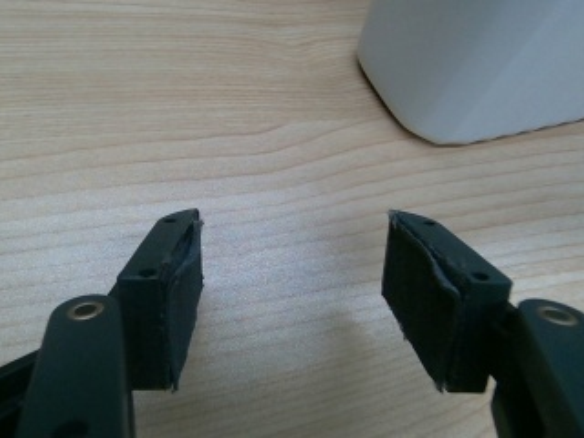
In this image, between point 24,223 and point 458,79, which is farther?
point 458,79

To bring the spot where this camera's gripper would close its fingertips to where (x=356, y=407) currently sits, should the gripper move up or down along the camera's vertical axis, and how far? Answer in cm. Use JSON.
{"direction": "down", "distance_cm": 4.2}

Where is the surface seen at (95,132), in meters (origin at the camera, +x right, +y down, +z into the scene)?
(-0.071, -0.031, 0.137)

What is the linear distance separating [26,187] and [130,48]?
0.252 feet

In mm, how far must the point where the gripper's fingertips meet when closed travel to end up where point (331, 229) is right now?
25

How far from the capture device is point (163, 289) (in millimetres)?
69

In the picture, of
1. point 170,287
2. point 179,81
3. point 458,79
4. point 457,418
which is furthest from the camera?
point 179,81

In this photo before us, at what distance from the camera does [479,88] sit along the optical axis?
0.135 meters

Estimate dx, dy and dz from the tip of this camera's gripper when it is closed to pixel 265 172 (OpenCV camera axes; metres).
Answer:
(-0.009, -0.024, 0.027)

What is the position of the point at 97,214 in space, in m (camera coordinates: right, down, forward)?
(-0.062, -0.001, 0.120)

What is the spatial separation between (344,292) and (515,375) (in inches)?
2.33

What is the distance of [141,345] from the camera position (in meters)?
0.070

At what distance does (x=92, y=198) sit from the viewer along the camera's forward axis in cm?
12.3

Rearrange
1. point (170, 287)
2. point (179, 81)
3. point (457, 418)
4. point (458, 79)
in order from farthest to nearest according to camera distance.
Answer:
1. point (179, 81)
2. point (458, 79)
3. point (457, 418)
4. point (170, 287)

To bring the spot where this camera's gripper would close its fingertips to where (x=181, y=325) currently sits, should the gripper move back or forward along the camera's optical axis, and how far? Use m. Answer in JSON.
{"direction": "back", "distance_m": 0.036}

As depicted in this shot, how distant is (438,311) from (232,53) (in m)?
0.140

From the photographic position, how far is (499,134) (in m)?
0.161

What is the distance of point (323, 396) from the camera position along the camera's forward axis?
106mm

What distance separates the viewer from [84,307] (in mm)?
64

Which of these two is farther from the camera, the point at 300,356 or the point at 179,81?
the point at 179,81

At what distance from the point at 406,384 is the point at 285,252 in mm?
50

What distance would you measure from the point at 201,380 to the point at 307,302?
0.123 feet

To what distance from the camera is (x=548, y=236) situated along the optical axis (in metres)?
0.149

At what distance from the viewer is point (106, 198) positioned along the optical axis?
0.124 metres

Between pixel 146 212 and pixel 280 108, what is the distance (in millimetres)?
69

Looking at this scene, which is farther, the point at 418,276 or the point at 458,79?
the point at 458,79

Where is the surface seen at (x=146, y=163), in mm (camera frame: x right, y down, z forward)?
(-51, -19, 134)
